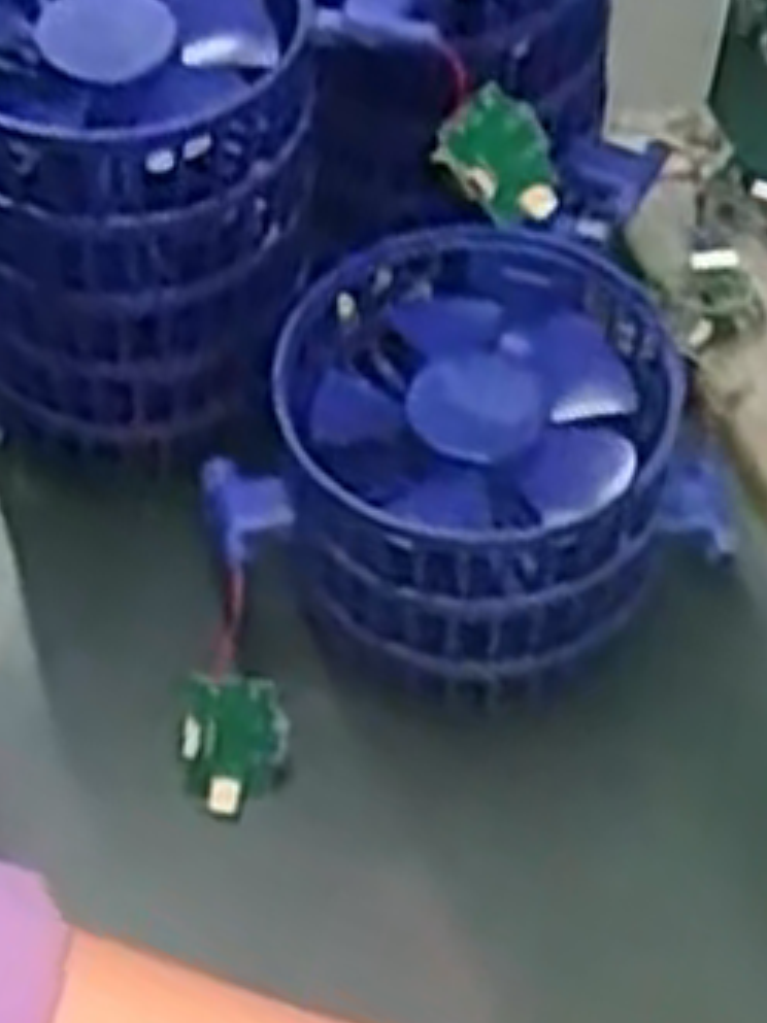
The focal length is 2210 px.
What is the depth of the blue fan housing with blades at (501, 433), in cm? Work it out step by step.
Edges: (200, 480), (725, 480)
Real span ≈ 12.4 cm
Apparent span = 725 − 200 = 525 px
Distance = focal length × real span ÷ apparent span = 2210 × 12.4 ÷ 525 = 52.2 cm
